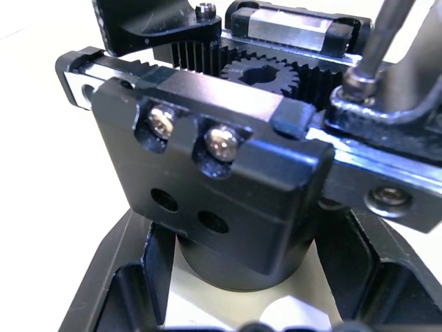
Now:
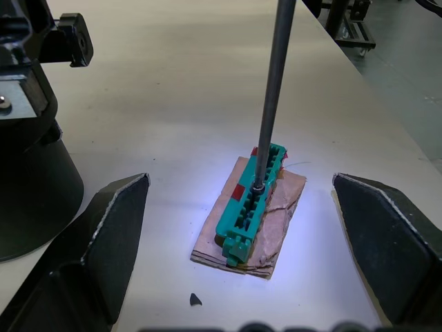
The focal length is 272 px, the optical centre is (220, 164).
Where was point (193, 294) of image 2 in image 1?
out of view
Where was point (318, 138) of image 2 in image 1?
out of view
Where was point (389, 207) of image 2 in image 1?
on the gripper
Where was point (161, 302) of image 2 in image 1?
out of view
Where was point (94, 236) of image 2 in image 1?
on the gripper
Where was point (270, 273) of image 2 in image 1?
out of view
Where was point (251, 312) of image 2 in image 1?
out of view
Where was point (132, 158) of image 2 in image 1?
hidden
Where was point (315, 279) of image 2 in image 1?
out of view
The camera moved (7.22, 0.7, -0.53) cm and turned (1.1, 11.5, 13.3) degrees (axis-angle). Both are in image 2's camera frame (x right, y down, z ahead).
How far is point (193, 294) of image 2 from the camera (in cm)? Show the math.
In image 1: out of view, so can't triangulate
Depth by eye ≈ 8.7 cm
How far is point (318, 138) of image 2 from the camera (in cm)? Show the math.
In image 1: out of view, so can't triangulate
Depth by eye ≈ 13.7 cm
